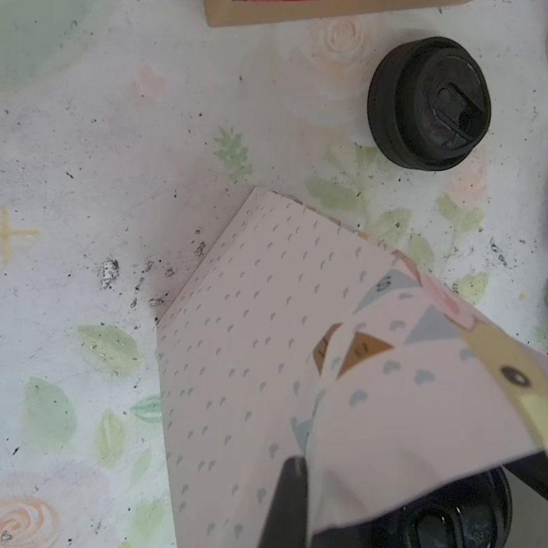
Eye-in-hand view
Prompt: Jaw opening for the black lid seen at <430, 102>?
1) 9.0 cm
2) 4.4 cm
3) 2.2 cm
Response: 1

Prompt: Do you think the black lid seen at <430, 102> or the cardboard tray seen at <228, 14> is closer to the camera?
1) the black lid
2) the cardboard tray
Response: 2

